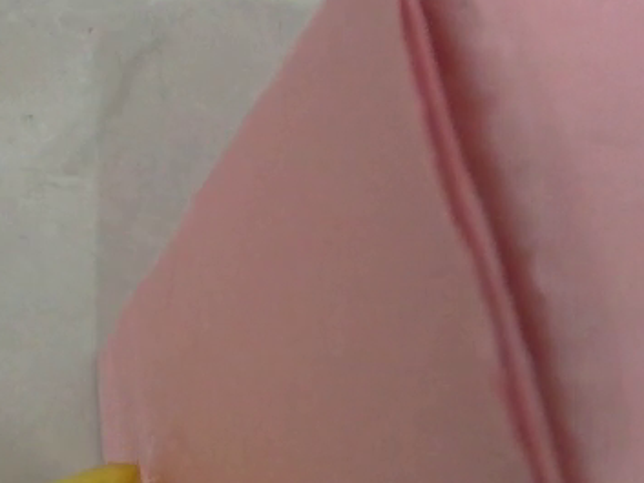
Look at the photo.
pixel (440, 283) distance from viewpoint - 5.4 cm
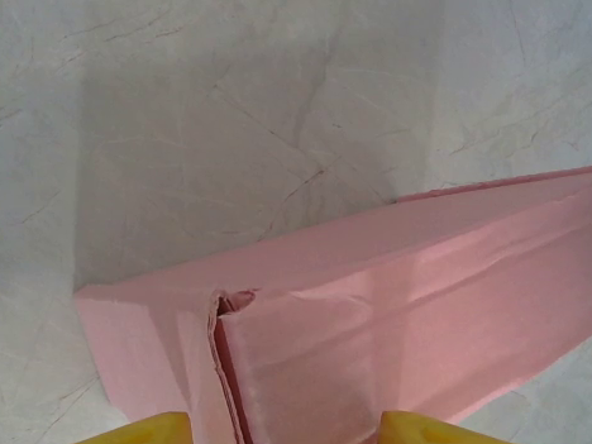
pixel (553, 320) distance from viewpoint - 12.5 cm
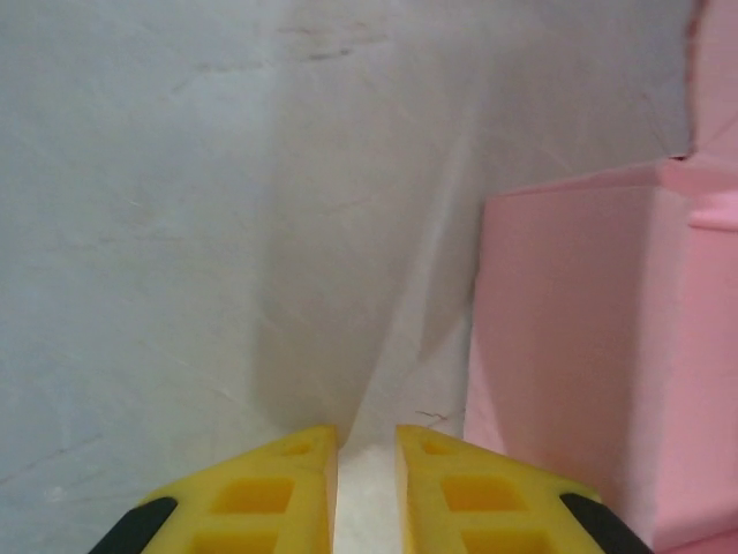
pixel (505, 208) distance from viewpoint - 9.0 cm
